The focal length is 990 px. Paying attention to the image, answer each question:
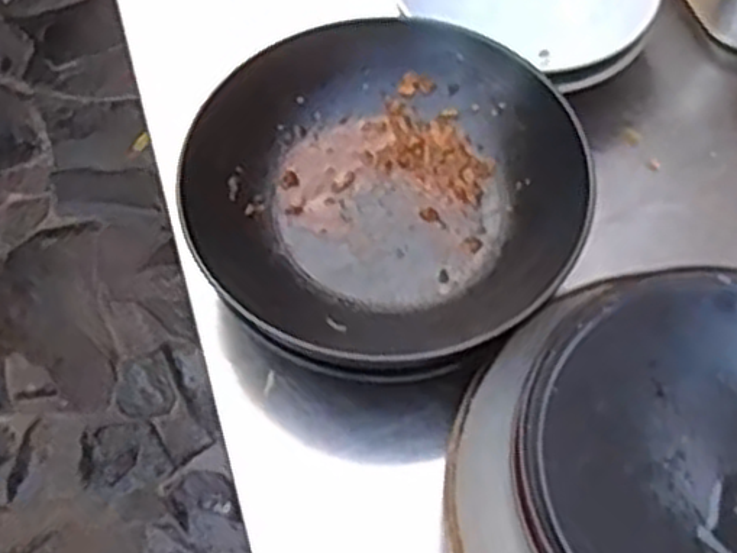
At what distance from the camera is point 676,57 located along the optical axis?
0.749 meters

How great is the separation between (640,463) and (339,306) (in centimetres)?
18.8

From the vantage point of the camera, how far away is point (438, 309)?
22.26 inches

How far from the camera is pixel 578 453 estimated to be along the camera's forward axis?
52.6 centimetres

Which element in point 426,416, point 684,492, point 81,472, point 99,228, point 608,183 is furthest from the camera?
point 99,228

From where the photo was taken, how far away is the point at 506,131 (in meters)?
0.628

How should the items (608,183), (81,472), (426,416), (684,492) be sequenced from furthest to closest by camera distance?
(81,472)
(608,183)
(426,416)
(684,492)

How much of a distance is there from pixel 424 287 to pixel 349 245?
0.178 feet

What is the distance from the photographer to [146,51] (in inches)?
29.49

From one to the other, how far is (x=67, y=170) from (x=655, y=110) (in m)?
1.195

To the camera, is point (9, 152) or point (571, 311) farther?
point (9, 152)

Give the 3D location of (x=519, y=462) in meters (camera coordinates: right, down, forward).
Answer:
(0.079, 0.096, 0.532)

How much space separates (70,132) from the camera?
5.580 feet

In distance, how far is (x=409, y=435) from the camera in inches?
23.53

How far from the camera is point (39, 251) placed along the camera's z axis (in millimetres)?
1607

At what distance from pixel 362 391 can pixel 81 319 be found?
103.3cm

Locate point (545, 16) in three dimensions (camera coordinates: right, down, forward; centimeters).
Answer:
(12.6, -18.5, 69.6)

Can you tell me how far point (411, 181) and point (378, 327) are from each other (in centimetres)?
10.7

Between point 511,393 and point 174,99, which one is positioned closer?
point 511,393

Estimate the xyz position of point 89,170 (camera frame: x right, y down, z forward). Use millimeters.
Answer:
(-474, -182, 1671)

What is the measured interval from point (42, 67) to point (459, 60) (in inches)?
51.96

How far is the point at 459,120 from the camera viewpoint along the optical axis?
64.2 centimetres

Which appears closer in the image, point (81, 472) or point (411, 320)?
point (411, 320)
